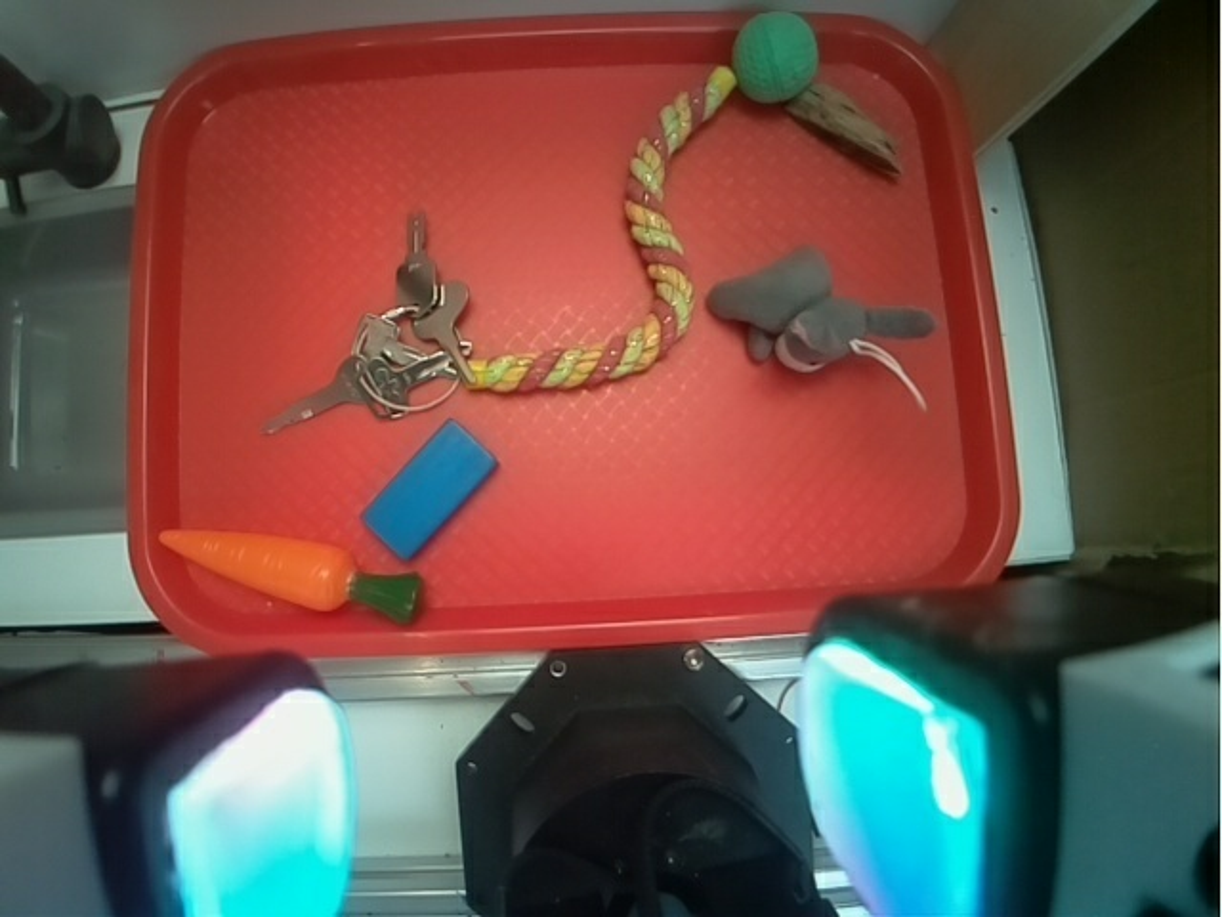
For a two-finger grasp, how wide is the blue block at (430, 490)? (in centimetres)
2.9 cm.
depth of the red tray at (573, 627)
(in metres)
0.258 m.
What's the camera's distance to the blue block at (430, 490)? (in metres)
0.271 m.
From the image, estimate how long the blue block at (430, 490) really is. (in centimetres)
5.9 cm.
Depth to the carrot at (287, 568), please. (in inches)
10.4 in.
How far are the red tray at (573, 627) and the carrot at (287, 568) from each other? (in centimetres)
12.4 cm.
